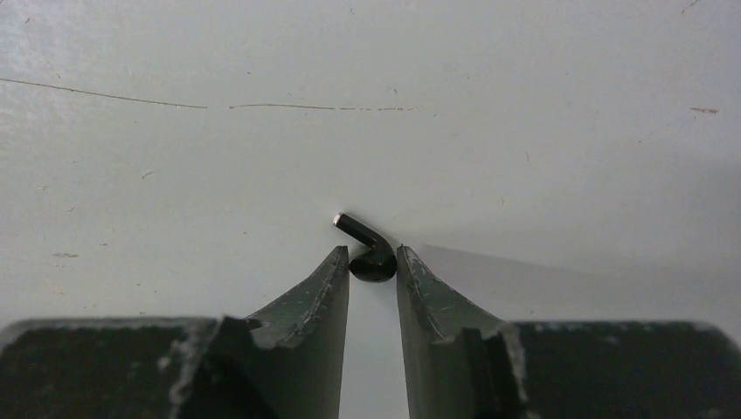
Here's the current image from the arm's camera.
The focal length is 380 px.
What is the Euclidean distance from the gripper fingertips to the black earbud near (374, 265), in cm?

0.5 cm.

